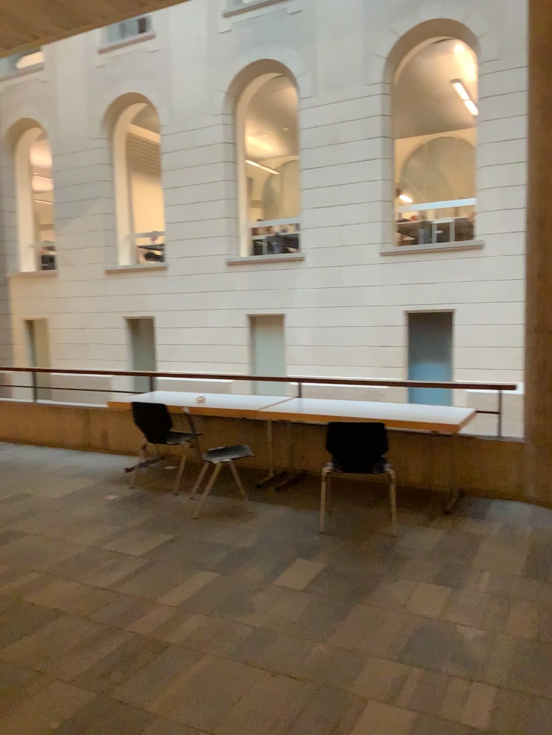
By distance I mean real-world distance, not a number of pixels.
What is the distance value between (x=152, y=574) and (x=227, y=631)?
0.85 m

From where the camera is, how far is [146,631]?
9.94 feet

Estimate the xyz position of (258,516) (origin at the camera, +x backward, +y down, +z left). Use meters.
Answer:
(-4.72, 1.17, 0.14)

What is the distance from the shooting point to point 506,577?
11.7 feet

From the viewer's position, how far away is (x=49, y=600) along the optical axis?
3381 millimetres

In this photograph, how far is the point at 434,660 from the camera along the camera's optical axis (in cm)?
274

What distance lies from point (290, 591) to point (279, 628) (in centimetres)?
41

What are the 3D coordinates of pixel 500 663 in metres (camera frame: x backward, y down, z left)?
(-2.71, 1.33, -0.99)

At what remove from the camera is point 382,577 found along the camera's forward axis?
3594 millimetres

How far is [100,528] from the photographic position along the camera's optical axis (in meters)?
4.49

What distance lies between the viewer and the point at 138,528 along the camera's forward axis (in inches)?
177

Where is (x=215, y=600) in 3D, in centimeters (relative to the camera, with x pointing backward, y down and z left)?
(-336, 129, 34)

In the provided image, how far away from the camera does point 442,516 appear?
4586mm

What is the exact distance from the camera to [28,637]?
118 inches
